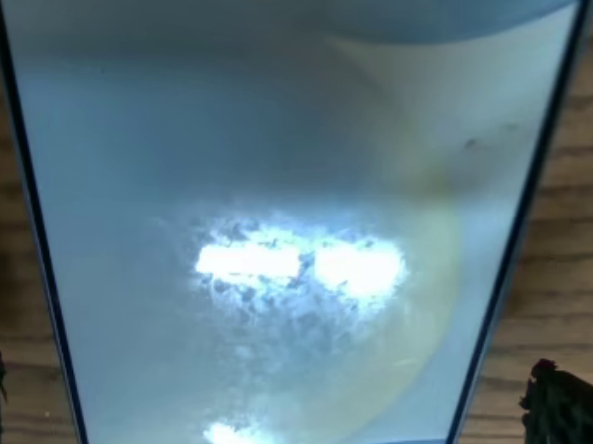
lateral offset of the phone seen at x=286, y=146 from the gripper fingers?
Right 0.003 m
